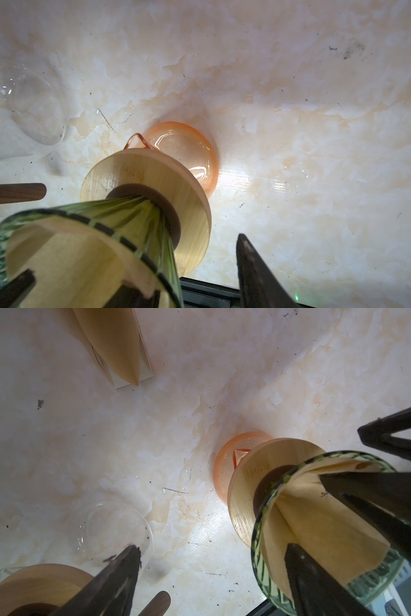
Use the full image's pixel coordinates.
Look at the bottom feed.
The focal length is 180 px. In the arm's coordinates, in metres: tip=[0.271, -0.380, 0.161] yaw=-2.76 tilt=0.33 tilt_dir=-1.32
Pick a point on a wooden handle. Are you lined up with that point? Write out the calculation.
Wooden handle: pixel (156, 603)
Where the gripper would land: (204, 480)
Error right in the image: about -0.060 m
Error up in the image: about -0.132 m
Image right, in the arm's axes = (cos(yaw), sin(yaw)) = (cos(-2.76), sin(-2.76)) = (-0.928, -0.372)
Image up, in the arm's axes = (-sin(yaw), cos(yaw)) = (0.372, -0.928)
Move = error right * image right + error up * image up = -0.060 * (-0.928, -0.372) + (-0.132) * (0.372, -0.928) = (0.007, 0.145) m
New position = tip + move = (0.271, -0.380) + (0.007, 0.145) = (0.278, -0.235) m
Distance to move = sqrt(0.007^2 + 0.145^2) = 0.145 m
Lined up (within 0.02 m)? 0.145 >= 0.02, so no
